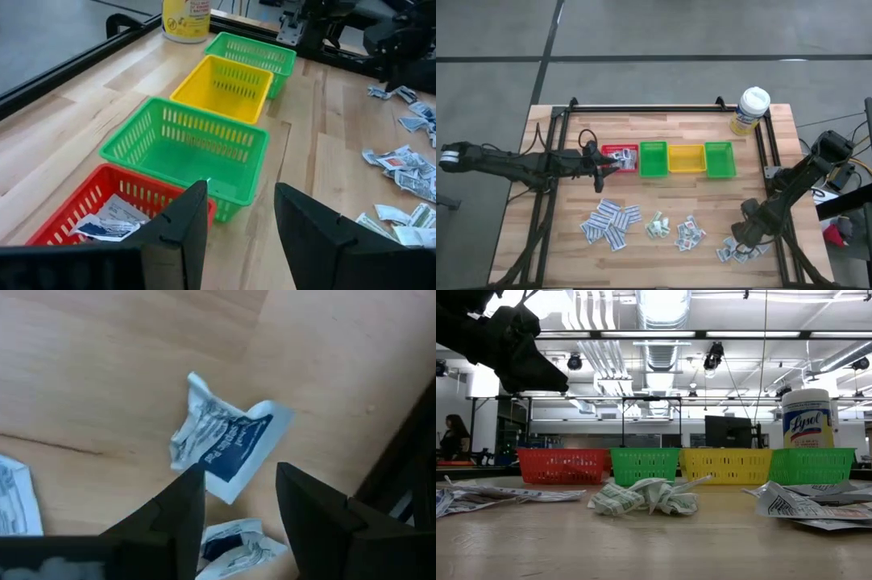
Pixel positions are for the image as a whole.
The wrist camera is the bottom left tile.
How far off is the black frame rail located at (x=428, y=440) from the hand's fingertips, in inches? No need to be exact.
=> Measured from the fingertips, the black frame rail located at (x=428, y=440) is 3 inches away.
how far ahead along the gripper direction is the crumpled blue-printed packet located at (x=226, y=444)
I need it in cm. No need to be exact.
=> Counting only the direction the gripper points, the crumpled blue-printed packet located at (x=226, y=444) is ahead of the jaw tips by 1 centimetre.
